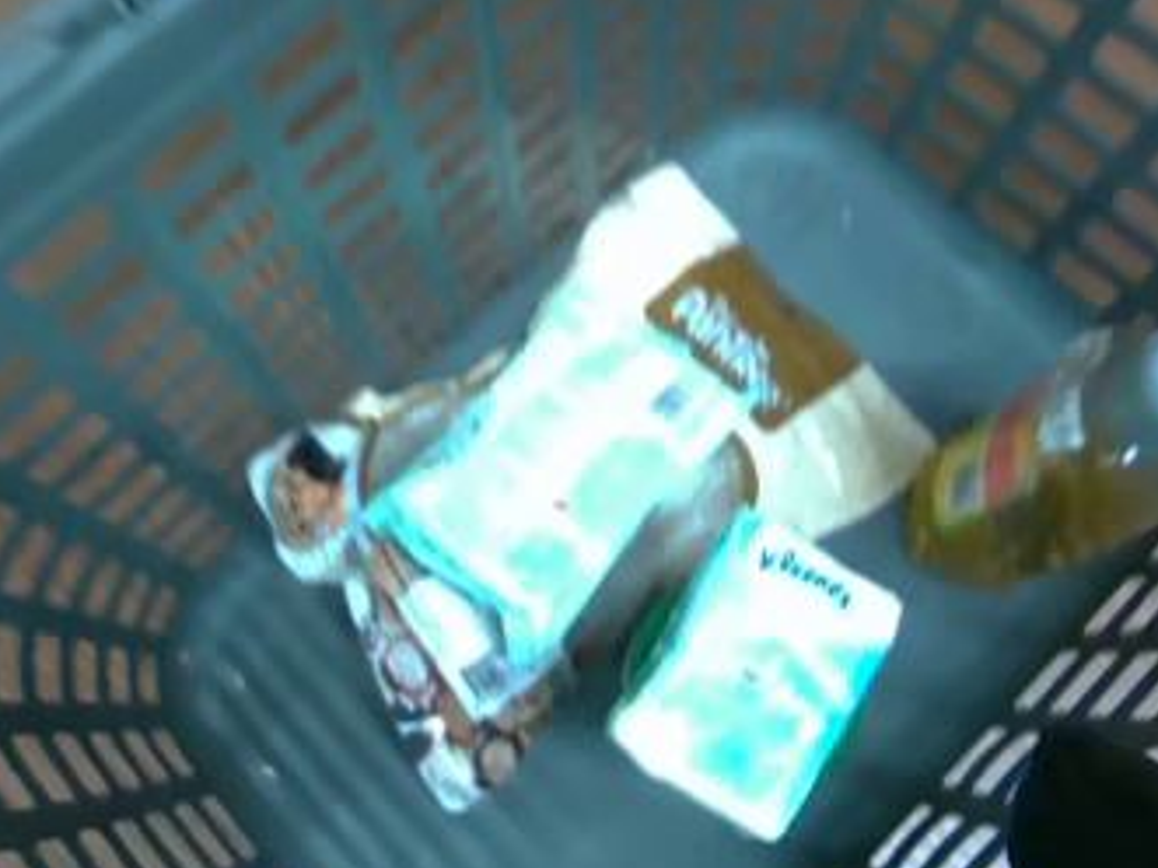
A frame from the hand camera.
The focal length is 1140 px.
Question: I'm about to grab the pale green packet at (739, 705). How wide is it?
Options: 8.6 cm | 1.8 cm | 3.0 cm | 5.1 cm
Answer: 5.1 cm

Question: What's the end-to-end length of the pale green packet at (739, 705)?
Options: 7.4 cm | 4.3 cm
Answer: 7.4 cm

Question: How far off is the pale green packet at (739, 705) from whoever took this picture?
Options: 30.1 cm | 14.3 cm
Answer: 30.1 cm

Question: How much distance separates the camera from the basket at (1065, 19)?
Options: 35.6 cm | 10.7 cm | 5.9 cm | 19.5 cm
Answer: 35.6 cm

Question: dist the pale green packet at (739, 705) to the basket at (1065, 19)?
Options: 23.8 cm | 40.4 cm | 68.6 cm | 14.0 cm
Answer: 23.8 cm

